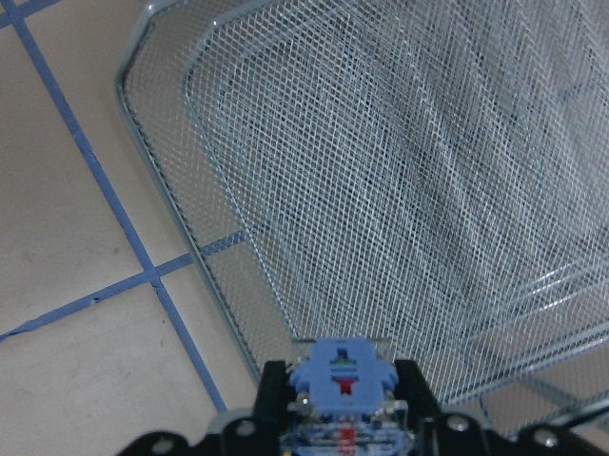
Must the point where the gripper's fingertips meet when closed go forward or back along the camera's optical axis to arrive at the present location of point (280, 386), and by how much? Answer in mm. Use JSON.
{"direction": "back", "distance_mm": 21}

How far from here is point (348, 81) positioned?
14.10 inches

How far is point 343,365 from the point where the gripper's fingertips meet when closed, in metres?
0.010

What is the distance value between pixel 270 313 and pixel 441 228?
172mm

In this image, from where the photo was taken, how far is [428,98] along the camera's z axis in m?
0.362

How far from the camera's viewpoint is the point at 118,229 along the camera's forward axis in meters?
0.389

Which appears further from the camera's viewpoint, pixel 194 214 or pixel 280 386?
pixel 194 214

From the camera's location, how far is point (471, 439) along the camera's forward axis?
0.105 meters

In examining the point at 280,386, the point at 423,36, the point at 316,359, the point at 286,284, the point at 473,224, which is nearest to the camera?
the point at 280,386

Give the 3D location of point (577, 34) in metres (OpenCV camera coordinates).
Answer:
(0.220, -0.157, 0.359)

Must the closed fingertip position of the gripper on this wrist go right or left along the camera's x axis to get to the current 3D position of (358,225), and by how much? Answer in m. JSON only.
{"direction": "right", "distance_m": 0.031}

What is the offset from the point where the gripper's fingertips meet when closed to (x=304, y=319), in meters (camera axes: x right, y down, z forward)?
(-0.016, 0.028, 0.251)

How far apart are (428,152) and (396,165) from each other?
0.029 meters

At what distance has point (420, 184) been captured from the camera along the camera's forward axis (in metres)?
0.374

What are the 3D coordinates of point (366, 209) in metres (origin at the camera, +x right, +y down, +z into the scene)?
(0.049, -0.014, 0.379)

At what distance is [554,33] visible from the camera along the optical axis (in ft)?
1.175

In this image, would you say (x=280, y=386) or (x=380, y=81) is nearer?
(x=280, y=386)

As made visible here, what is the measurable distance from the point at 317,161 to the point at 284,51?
3.58 inches

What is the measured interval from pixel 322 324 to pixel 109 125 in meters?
0.255

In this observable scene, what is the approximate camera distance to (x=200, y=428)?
0.433 m

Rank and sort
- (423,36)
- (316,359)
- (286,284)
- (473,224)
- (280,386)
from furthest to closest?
1. (286,284)
2. (473,224)
3. (423,36)
4. (316,359)
5. (280,386)

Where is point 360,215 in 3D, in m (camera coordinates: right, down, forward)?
(0.044, -0.009, 0.380)

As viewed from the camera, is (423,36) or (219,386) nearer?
(423,36)

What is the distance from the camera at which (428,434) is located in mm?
116

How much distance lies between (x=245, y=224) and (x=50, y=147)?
0.580 ft

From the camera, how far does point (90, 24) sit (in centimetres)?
35.3

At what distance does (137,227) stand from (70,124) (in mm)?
101
